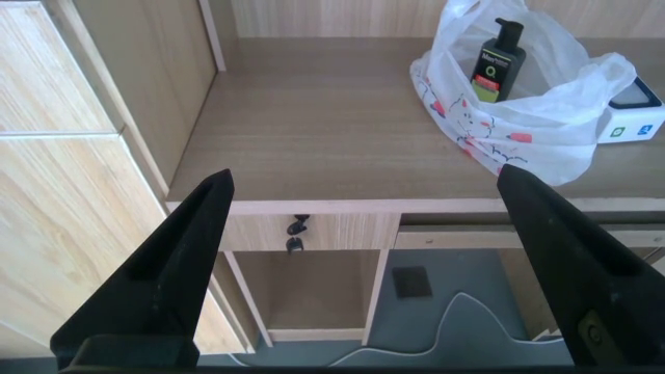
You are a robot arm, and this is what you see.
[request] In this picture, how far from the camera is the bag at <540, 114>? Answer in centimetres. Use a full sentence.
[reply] In camera coordinates, the bag at <540, 114> has a depth of 39.1 cm.
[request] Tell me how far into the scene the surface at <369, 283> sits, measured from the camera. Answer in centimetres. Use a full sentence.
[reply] The camera is separated from the surface at <369, 283> by 78.7 cm.
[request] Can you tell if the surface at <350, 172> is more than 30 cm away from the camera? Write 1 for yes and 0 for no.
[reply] 1
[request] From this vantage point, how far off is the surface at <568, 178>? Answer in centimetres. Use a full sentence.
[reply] The z-distance from the camera to the surface at <568, 178> is 43.4 cm.
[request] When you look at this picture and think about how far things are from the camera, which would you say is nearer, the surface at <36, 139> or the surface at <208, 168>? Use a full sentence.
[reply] Of the surface at <36, 139> and the surface at <208, 168>, the camera is closer to the surface at <36, 139>.
